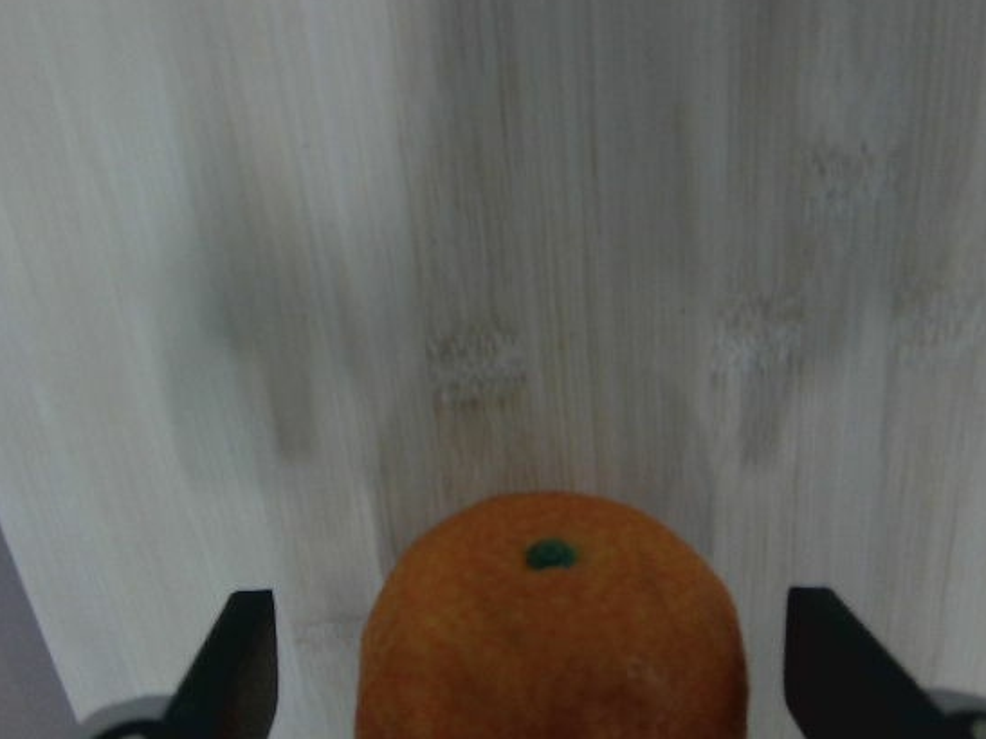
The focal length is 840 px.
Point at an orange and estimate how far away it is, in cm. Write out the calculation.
Location: (545, 613)
Edge pixels: (370, 615), (734, 615)
Apparent span = 734 − 370 = 364 px
True span ≈ 6.4 cm
Depth = focal length × true span ÷ apparent span = 840 × 6.4 ÷ 364 = 14.8 cm
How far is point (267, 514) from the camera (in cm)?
17.6
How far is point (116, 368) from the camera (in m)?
0.162
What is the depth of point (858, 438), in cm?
18.3
